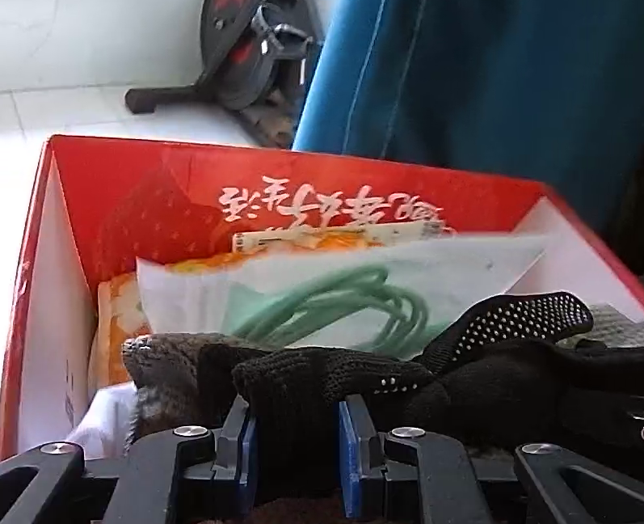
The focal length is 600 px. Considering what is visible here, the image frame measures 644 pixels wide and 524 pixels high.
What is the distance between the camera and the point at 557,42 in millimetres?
410

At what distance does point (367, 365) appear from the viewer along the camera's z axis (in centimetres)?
15.2

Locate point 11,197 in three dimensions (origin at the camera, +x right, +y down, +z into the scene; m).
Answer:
(-0.731, -0.152, 1.292)

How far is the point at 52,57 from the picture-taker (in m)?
1.728

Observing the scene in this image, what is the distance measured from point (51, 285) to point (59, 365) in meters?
0.034

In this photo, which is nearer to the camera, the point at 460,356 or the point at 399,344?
the point at 460,356

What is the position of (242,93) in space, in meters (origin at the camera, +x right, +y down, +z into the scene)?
(-0.223, -0.479, 1.666)

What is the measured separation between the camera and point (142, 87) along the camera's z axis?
175.2cm

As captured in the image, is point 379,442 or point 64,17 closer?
point 379,442

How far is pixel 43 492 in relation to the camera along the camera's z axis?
0.075 metres

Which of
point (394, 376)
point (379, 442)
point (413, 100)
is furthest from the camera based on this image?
point (413, 100)

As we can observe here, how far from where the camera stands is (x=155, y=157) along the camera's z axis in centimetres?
29.3

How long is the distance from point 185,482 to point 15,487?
0.089 ft

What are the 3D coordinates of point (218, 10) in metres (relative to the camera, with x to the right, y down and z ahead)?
(-0.302, -0.744, 1.669)

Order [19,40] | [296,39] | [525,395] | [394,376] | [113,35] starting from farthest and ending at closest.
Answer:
1. [113,35]
2. [19,40]
3. [296,39]
4. [525,395]
5. [394,376]

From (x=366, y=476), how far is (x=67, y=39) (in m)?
1.966

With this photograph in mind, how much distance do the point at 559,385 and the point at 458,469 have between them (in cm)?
12.0

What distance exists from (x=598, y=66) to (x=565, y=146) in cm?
7.5

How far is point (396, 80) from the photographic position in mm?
416

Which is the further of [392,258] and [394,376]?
[392,258]

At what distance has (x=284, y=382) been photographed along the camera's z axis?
141 millimetres

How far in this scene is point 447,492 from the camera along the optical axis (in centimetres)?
8.2

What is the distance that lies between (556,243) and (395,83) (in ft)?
0.522
